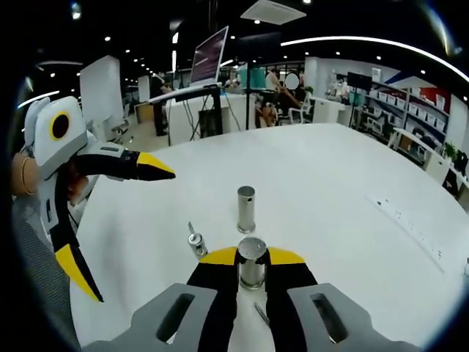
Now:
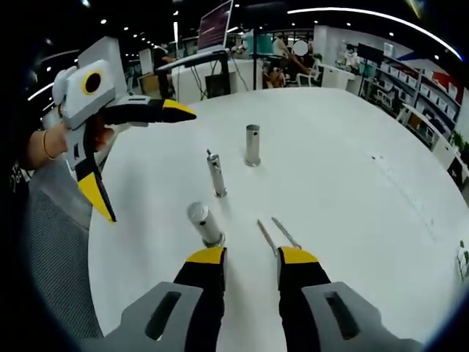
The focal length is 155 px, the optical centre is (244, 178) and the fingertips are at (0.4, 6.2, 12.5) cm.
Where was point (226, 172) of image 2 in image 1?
[215, 243]
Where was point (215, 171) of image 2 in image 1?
[198, 253]
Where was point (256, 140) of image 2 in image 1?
[250, 207]
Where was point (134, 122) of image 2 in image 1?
[108, 175]
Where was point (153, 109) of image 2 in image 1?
[127, 164]
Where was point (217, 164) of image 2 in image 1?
[201, 247]
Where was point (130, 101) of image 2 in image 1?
[102, 151]
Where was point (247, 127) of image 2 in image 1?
[239, 191]
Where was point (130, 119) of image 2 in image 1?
[103, 171]
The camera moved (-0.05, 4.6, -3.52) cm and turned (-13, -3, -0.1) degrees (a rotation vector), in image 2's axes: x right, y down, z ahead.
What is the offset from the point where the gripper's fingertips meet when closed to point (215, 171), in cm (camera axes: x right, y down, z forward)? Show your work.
Match in image 1: (198, 253)
Lens distortion: too large to triangulate
Depth by eye ≈ 17.3 cm
Right of the camera = (x − centre x) × depth / focal length = (215 − 244) × 17.3 / 155 = -3.2 cm
Down from the camera = (y − centre y) × depth / focal length = (171 − 178) × 17.3 / 155 = -0.8 cm
Offset = (right, down, depth) − fingertips = (-3.2, -0.8, 17.3) − (0.4, 6.2, 12.5) = (-3.6, -7.0, 4.8) cm
Between the fingers? no
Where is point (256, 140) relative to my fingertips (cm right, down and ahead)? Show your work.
Match in image 1: (250, 207)
Lens distortion: small
Corrected for the turn = (250, 207) rotated by (13, 3, 0.1) degrees = (258, 172)
Disparity in y = 172 − 140 = 32 px
Pixels from centre = 172 − 178 = -6 px
Depth = (focal length × move down − pixels from centre × move ahead) / disparity = (155 × 4.6 − (-6) × (-3.52)) / 32 = (713 − 21.12) / 32 = 691.88 / 32 = 21.6 cm
Right of the camera ≈ 1.6 cm
Down from the camera ≈ -5.5 cm
Offset = (right, down, depth) − fingertips = (1.6, -5.5, 21.6) − (0.4, 6.2, 12.5) = (1.2, -11.7, 9.1) cm
Between the fingers? no
